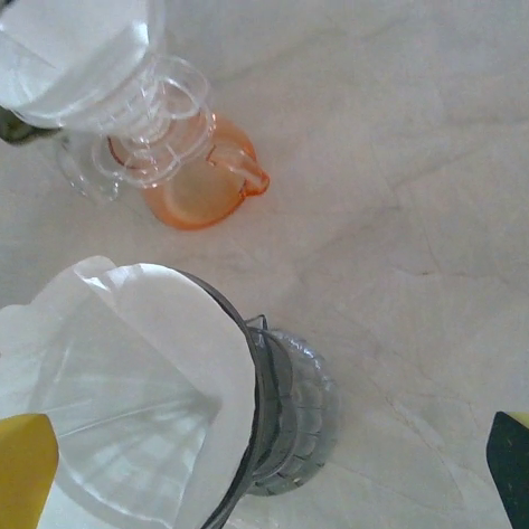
Question: Does the white paper coffee filter near 134,364 lie closer than 20 centimeters to the tips of the claw?
Answer: Yep.

